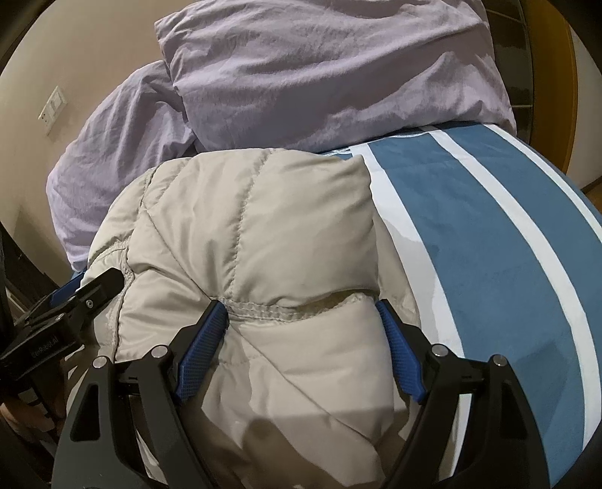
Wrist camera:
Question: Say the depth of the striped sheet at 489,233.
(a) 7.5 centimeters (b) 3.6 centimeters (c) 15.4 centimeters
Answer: c

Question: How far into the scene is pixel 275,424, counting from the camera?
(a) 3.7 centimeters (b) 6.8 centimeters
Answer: b

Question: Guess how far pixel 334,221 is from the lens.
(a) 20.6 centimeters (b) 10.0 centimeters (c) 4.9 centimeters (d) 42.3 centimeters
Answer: b

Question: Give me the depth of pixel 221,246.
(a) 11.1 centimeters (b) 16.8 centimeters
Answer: a

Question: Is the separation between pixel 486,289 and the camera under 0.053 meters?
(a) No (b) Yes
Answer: a

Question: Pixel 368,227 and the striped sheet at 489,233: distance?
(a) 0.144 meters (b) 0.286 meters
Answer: a

